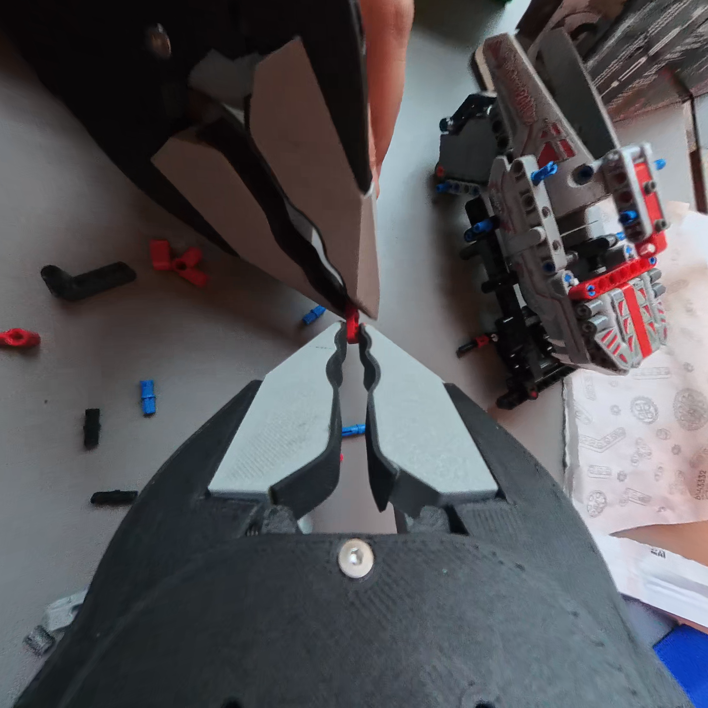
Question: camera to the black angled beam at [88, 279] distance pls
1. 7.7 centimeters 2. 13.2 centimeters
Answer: 2

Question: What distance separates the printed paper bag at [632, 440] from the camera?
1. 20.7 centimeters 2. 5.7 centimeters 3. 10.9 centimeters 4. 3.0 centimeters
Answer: 1

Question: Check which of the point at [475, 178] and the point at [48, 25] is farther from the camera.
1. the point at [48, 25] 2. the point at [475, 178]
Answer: 2

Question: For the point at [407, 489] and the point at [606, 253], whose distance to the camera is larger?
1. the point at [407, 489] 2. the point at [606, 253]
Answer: 2

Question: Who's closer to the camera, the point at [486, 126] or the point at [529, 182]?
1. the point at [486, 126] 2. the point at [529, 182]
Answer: 2

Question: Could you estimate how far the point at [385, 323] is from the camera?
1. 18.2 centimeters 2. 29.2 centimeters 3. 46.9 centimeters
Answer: 1

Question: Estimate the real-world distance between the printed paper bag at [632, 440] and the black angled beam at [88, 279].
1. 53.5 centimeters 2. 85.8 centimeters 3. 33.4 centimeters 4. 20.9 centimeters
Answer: 3

